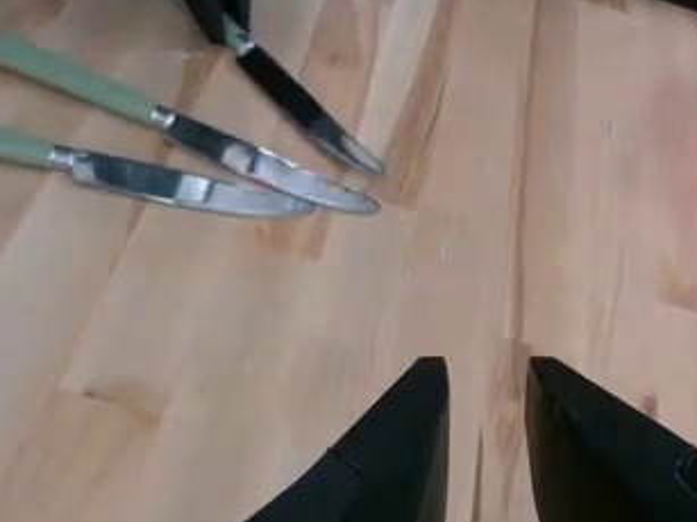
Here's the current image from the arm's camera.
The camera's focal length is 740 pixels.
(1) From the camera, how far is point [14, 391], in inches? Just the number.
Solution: 12.1
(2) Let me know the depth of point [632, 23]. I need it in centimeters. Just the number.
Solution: 53.6
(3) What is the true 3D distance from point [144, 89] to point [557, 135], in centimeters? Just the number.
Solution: 24.0
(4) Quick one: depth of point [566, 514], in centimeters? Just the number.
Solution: 8.5
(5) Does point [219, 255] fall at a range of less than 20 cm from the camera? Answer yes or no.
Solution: no
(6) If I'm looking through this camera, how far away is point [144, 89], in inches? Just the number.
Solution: 16.2
